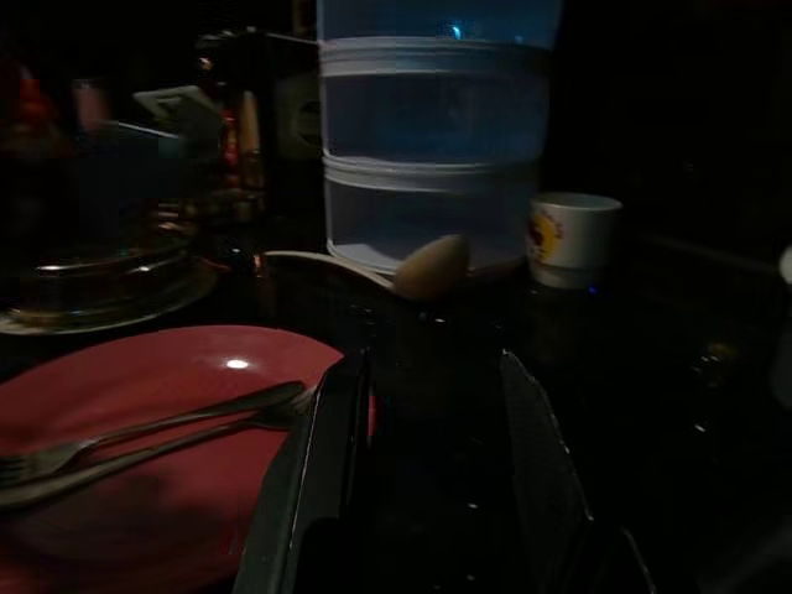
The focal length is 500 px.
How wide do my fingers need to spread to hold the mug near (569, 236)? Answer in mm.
77
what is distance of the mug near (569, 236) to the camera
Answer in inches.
18.6
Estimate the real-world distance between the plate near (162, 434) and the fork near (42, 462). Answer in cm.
5.5
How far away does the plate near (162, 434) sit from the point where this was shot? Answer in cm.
28.1
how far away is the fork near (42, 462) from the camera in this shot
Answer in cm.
25.3
